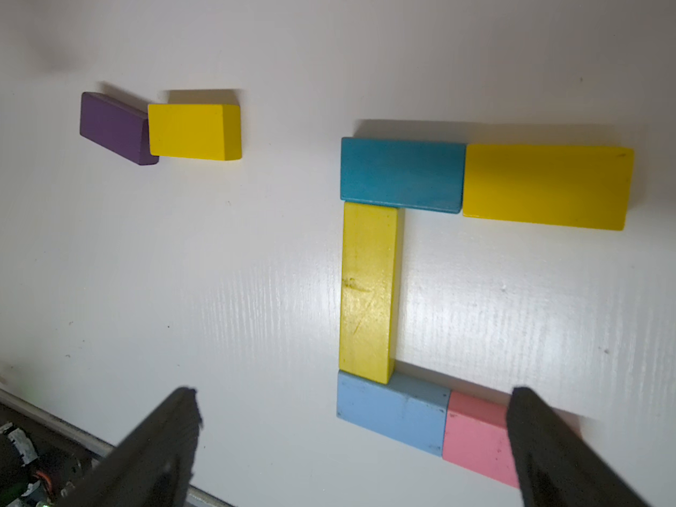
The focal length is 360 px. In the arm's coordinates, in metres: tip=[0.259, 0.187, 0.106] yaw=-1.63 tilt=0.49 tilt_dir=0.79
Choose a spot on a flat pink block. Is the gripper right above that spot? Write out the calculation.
Flat pink block: at (475, 434)
Where the gripper would land: (420, 286)
Gap right in the picture ≈ 0.032 m
Gap up in the picture ≈ -0.060 m
Picture right, in the arm's axes = (cos(yaw), sin(yaw)) = (cos(-1.63), sin(-1.63)) = (-0.059, -0.998)
Picture up, in the arm's axes = (-sin(yaw), cos(yaw)) = (0.998, -0.059)
Move = gap right * picture right + gap up * picture up = 0.032 * (-0.059, -0.998) + (-0.060) * (0.998, -0.059) = (-0.062, -0.028) m
Target = tip + move = (0.259, 0.187) + (-0.062, -0.028) = (0.197, 0.159) m
Distance to move = sqrt((-0.062)^2 + (-0.028)^2) = 0.068 m
Lined up (within 0.02 m)? 0.068 >= 0.02, so no
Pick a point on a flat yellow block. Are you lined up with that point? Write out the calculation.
Flat yellow block: at (548, 185)
Where the gripper would land: (420, 286)
Gap right in the picture ≈ 0.053 m
Gap up in the picture ≈ 0.052 m
Picture right, in the arm's axes = (cos(yaw), sin(yaw)) = (cos(-1.63), sin(-1.63)) = (-0.059, -0.998)
Picture up, in the arm's axes = (-sin(yaw), cos(yaw)) = (0.998, -0.059)
Move = gap right * picture right + gap up * picture up = 0.053 * (-0.059, -0.998) + 0.052 * (0.998, -0.059) = (0.049, -0.056) m
Target = tip + move = (0.259, 0.187) + (0.049, -0.056) = (0.308, 0.131) m
Distance to move = sqrt(0.049^2 + (-0.056)^2) = 0.074 m
Lined up (within 0.02 m)? 0.074 >= 0.02, so no
